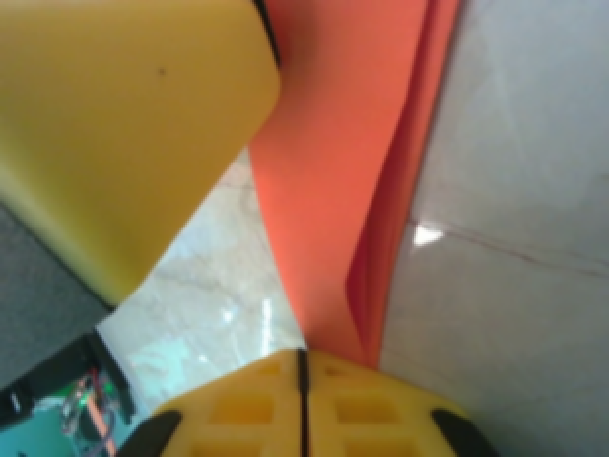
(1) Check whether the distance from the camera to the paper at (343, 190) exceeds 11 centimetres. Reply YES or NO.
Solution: NO
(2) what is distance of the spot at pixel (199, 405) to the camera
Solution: From where the picture was taken, the spot at pixel (199, 405) is about 6.5 centimetres away.
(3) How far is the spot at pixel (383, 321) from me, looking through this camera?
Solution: Measured from the camera, the spot at pixel (383, 321) is 7.1 centimetres away.
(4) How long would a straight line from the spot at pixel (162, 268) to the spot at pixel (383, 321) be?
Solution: As the crow flies, the spot at pixel (162, 268) to the spot at pixel (383, 321) is 11.7 centimetres.
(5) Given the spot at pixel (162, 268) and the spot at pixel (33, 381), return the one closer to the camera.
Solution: Of the spot at pixel (162, 268) and the spot at pixel (33, 381), the one in front from the camera's view is the spot at pixel (162, 268).
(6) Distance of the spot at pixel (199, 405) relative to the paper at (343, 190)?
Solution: The straight-line distance between the paper at (343, 190) and the spot at pixel (199, 405) is 4.6 centimetres.
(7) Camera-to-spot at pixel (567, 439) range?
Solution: The spot at pixel (567, 439) lies at roughly 5.2 centimetres from the camera.
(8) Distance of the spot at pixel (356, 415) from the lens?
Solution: The z-distance from the camera to the spot at pixel (356, 415) is 7.0 centimetres.
